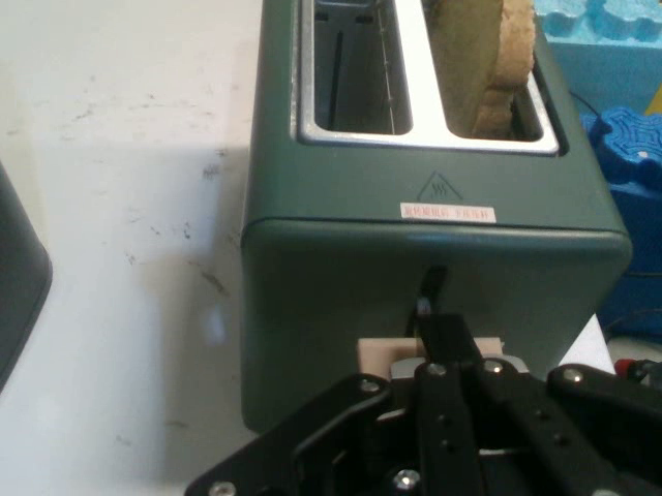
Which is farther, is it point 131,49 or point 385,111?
point 131,49

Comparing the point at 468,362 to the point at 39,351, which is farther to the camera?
the point at 39,351

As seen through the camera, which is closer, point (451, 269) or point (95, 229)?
point (451, 269)

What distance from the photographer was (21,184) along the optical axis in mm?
397

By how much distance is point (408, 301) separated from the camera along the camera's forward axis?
21.4cm

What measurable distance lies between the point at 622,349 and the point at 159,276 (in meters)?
0.863

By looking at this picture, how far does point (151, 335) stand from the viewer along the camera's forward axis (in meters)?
0.337

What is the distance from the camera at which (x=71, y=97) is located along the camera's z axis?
1.489 ft

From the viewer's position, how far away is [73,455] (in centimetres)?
29.3

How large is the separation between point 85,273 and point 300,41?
19.2cm

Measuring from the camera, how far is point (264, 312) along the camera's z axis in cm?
21.8

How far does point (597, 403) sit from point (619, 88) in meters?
1.111

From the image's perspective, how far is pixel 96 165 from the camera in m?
0.414

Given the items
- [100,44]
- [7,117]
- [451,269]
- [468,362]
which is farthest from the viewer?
[100,44]

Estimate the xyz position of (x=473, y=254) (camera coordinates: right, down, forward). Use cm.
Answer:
(4.5, 0.2, 19.7)

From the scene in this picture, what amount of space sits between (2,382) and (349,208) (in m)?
0.214

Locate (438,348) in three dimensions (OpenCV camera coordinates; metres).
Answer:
(0.027, 0.025, 0.157)

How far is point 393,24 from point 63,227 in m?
0.232

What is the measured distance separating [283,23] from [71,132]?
232 millimetres

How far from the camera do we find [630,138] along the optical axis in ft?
2.713

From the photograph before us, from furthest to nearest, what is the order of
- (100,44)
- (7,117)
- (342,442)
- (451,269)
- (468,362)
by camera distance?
(100,44) → (7,117) → (451,269) → (468,362) → (342,442)

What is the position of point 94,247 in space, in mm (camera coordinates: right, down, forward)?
(-139, 0, 371)

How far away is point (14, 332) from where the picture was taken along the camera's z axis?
1.028 feet
